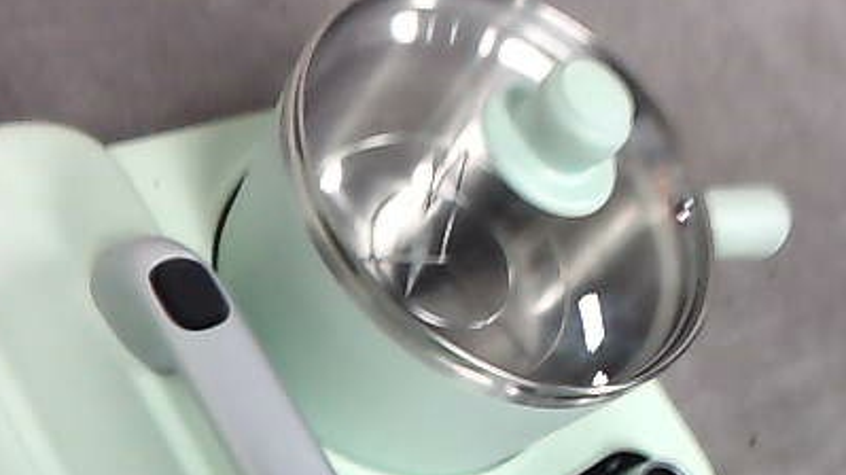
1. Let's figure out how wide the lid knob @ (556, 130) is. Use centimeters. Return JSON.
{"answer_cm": 4.3}
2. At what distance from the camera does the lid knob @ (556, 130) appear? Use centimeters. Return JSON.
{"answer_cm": 28.2}
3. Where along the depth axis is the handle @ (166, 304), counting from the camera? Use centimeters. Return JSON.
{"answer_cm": 26.1}
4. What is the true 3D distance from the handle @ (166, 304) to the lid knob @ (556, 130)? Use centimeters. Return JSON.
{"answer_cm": 12.1}
